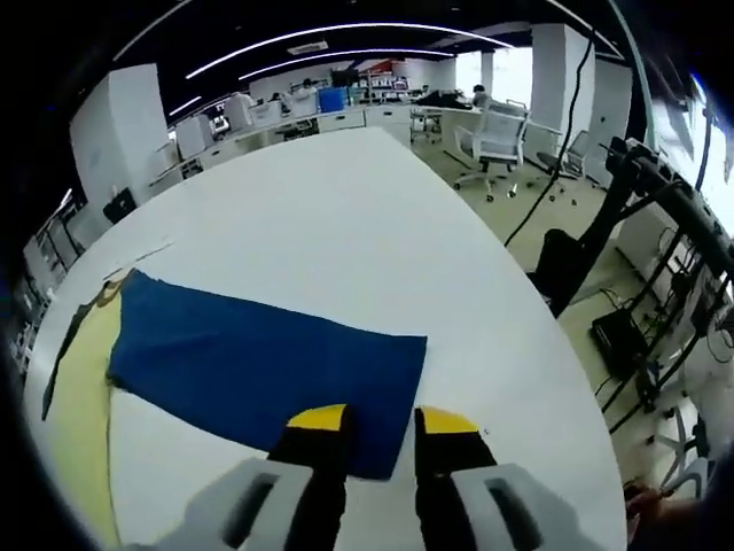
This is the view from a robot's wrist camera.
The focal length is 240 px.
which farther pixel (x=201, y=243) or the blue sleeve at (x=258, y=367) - pixel (x=201, y=243)
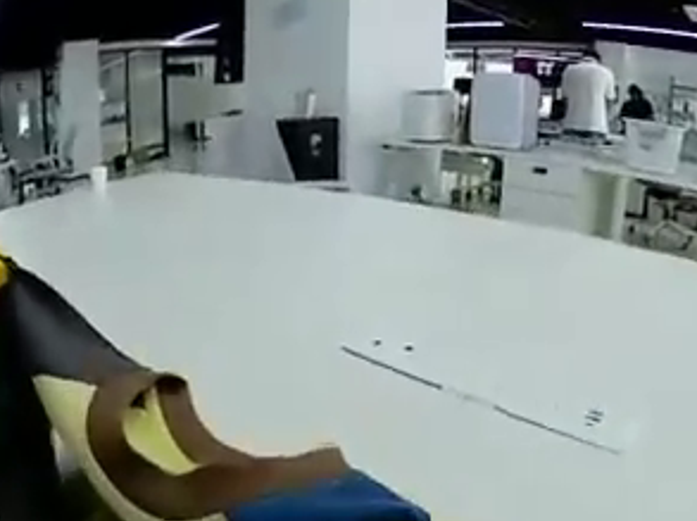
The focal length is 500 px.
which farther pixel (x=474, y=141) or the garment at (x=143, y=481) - pixel (x=474, y=141)
